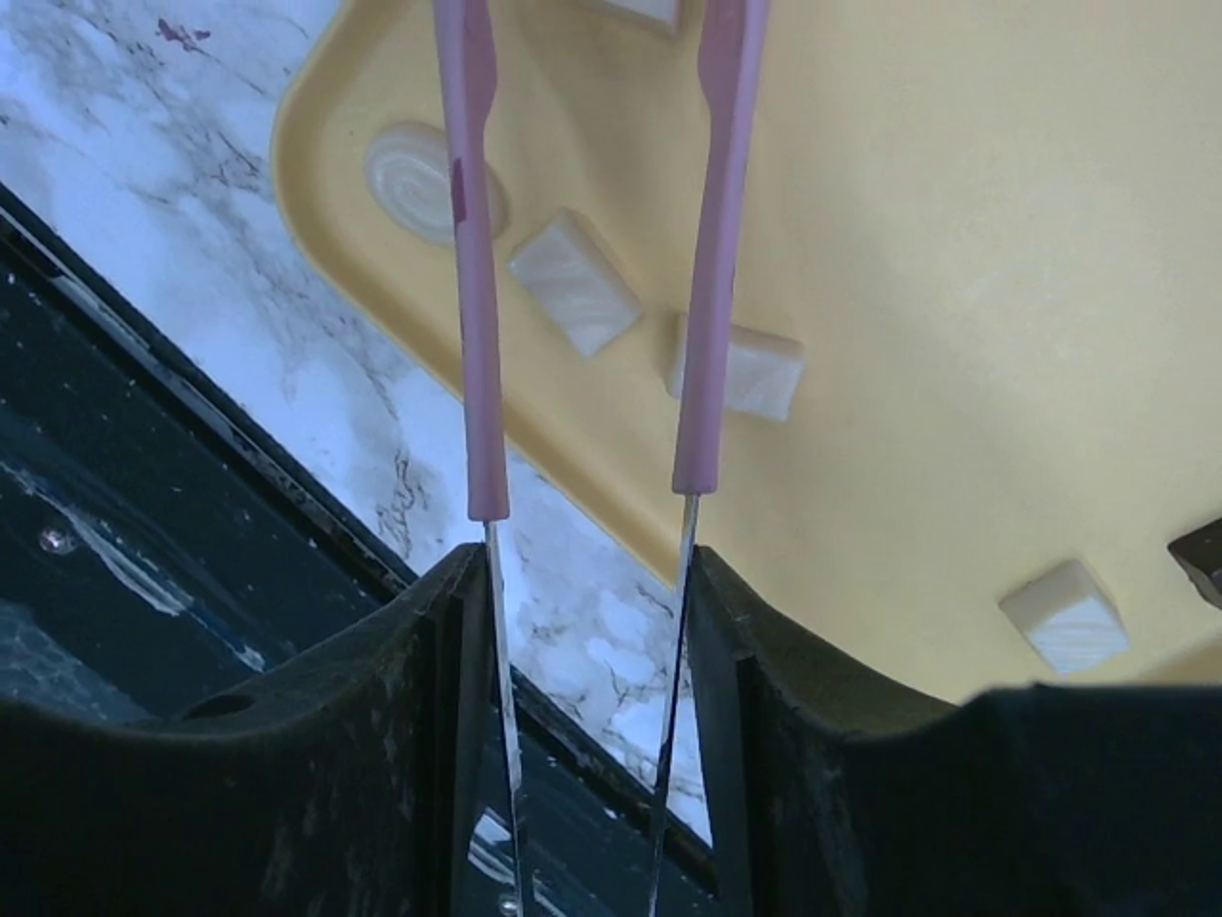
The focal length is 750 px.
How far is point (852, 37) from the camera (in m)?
0.17
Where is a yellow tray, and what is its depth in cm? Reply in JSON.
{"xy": [982, 234], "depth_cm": 19.0}
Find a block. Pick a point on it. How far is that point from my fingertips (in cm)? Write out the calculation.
Where the fingertips would meet: pixel (587, 562), depth ≈ 14.9 cm
Block: pixel (1062, 610), depth ≈ 22.0 cm
Ahead = object depth - fingertip depth = 22.0 - 14.9 = 7.1 cm
Right of the fingertips ≈ 13.8 cm
Down from the fingertips ≈ 2.4 cm
Total distance = √(ahead² + right² + down²) = √(7.1² + 13.8² + 2.4²) = 15.7 cm
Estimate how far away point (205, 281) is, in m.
0.23
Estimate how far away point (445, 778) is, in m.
0.10
